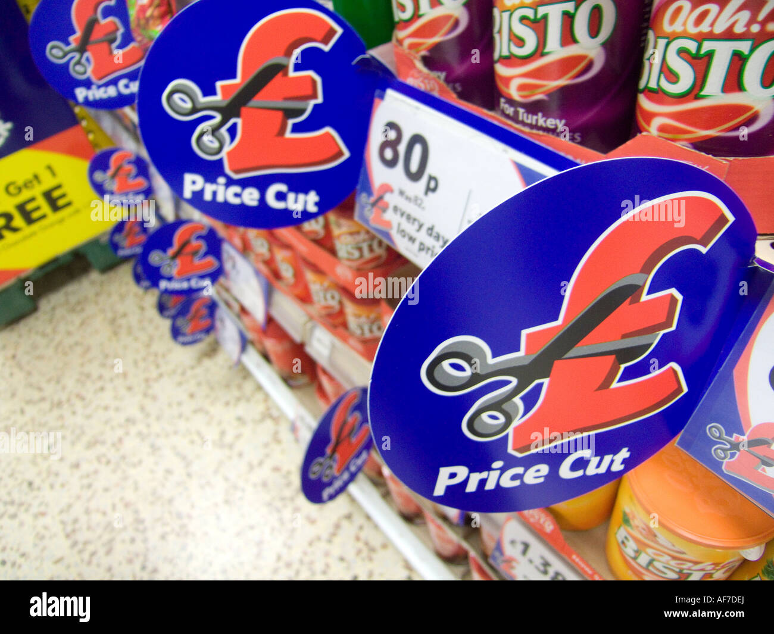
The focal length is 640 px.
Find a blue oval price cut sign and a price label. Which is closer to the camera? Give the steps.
Blue oval price cut sign: pixel (560, 335), depth ≈ 22.4 cm
Price label: pixel (433, 175), depth ≈ 30.2 cm
Depths: 22.4 < 30.2
Answer: blue oval price cut sign
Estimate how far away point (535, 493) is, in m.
0.26
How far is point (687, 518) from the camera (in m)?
0.30
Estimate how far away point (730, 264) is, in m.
0.23
